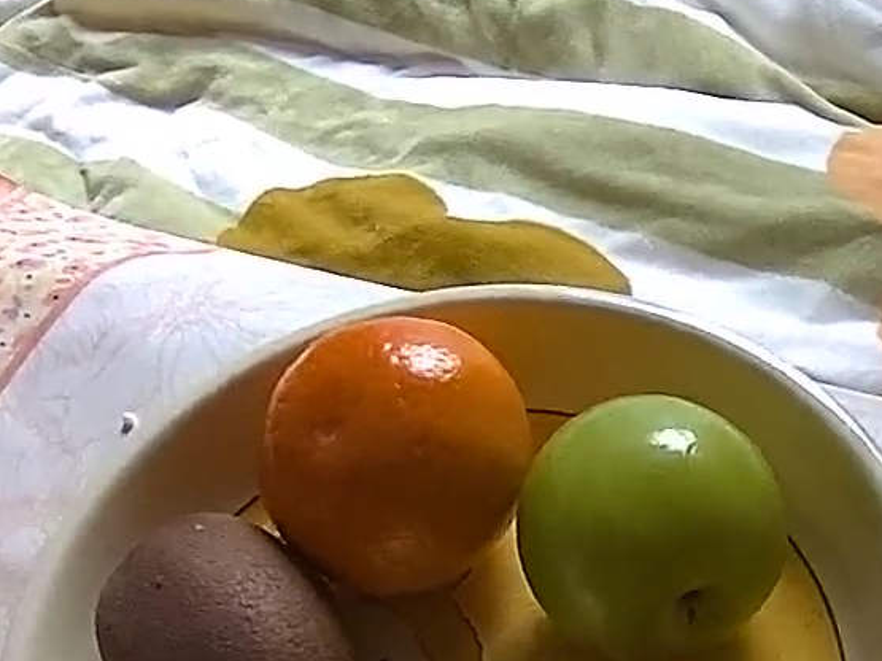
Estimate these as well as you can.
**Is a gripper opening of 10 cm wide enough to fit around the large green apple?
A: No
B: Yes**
B

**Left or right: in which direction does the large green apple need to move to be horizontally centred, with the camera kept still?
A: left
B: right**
A

